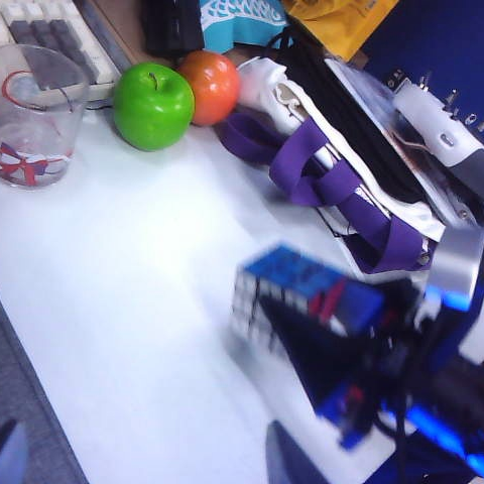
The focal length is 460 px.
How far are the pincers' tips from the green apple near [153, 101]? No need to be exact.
roughly 374 mm
